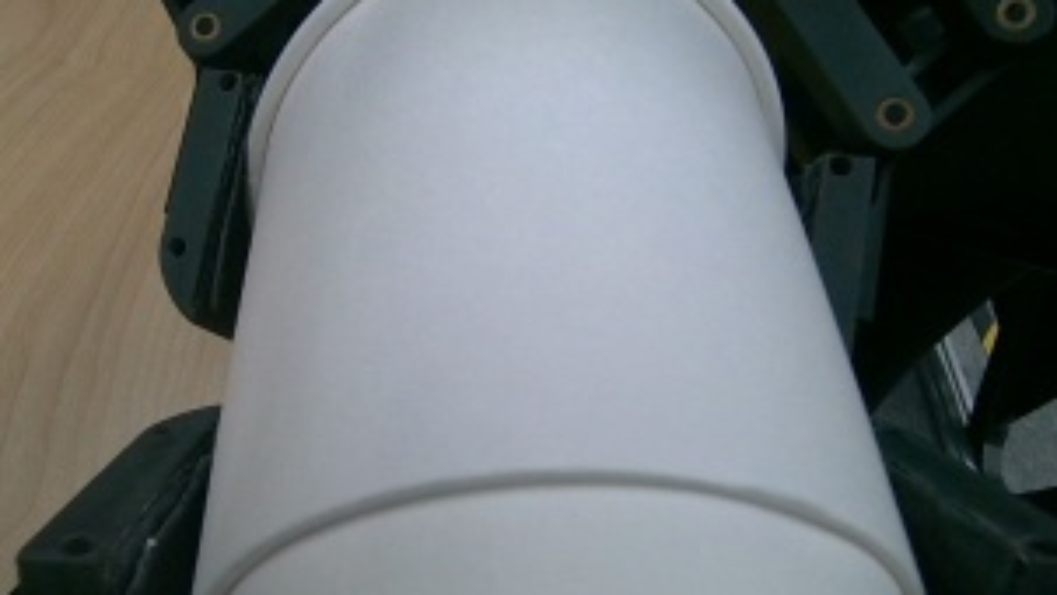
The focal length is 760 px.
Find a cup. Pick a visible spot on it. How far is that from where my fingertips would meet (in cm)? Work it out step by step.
Where the fingertips would meet: pixel (499, 456), depth ≈ 11.4 cm
Cup: pixel (533, 421), depth ≈ 5.5 cm
Ahead = object depth - fingertip depth = 5.5 - 11.4 = -5.9 cm
Right of the fingertips ≈ -0.2 cm
Down from the fingertips ≈ -0.6 cm
Total distance = √(ahead² + right² + down²) = √((-5.9)² + (-0.2)² + (-0.6)²) = 5.9 cm
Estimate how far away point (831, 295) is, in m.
0.105
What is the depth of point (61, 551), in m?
0.067
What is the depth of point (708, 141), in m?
0.075
